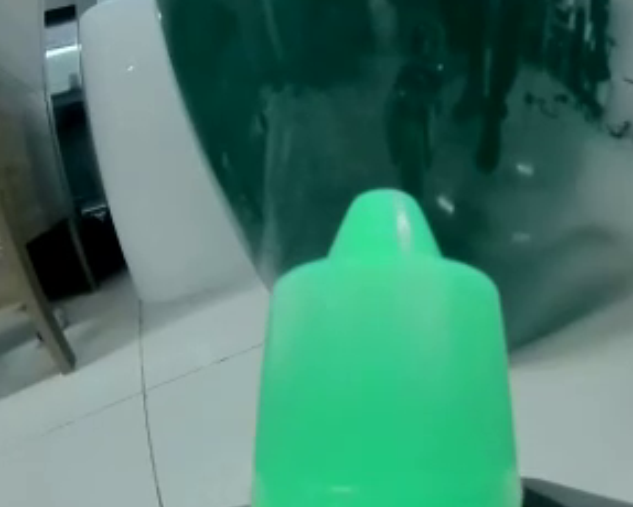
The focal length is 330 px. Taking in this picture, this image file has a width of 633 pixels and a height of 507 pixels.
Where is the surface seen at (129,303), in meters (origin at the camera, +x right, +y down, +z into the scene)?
(-0.397, 0.090, 0.687)

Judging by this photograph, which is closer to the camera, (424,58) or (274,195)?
(424,58)

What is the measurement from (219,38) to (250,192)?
0.12 meters

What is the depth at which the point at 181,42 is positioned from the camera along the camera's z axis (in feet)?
0.87

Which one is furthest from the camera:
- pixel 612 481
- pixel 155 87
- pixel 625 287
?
pixel 155 87

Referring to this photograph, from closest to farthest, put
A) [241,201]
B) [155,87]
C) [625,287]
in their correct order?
[241,201] → [625,287] → [155,87]

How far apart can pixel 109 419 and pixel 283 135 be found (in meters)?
0.35

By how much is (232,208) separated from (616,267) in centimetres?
47.3

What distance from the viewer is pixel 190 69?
10.70 inches

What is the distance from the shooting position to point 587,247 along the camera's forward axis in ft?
0.95

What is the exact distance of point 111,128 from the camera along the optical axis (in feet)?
1.86

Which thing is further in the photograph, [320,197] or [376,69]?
[320,197]

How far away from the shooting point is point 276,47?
0.22 metres

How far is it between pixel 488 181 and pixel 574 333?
0.26 metres

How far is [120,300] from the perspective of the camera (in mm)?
709

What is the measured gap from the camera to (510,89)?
20.4 cm

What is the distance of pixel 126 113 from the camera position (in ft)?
1.84

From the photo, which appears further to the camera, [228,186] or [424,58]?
[228,186]

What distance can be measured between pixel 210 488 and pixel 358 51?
34.0 centimetres

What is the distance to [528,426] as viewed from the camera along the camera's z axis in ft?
0.73

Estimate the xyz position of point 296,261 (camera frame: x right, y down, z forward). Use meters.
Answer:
(-0.018, 0.007, 0.308)

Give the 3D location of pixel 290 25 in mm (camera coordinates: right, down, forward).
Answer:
(-23, -151, 212)

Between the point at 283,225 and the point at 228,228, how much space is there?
389 millimetres
